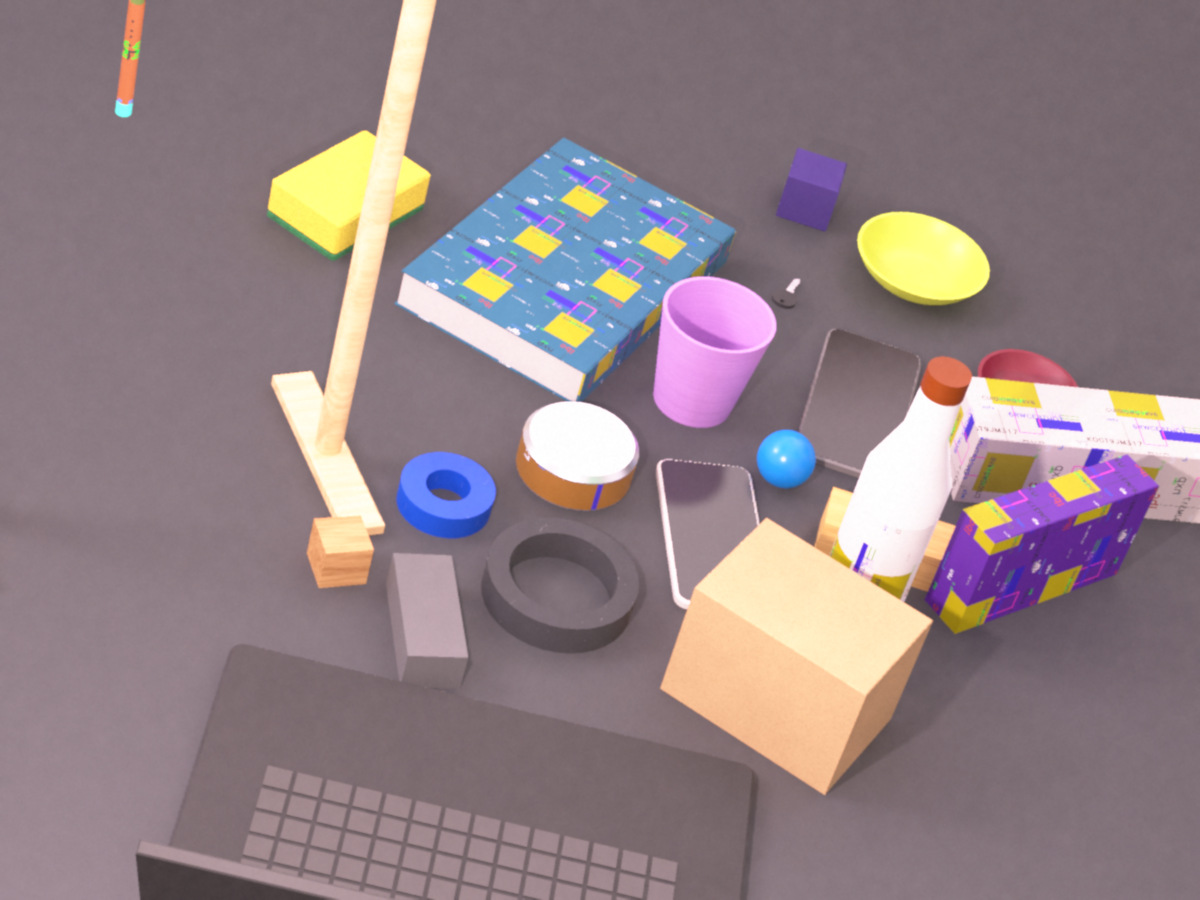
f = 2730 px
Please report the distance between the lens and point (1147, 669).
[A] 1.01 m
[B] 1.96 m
B
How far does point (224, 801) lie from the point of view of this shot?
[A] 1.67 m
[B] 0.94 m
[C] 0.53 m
A
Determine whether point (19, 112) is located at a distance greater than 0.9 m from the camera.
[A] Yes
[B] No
A
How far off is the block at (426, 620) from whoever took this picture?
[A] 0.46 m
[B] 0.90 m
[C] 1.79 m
C
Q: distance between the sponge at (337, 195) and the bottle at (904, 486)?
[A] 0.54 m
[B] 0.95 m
A
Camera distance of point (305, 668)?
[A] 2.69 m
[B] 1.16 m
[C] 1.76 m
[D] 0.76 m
C
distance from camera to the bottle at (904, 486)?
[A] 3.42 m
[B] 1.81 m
B
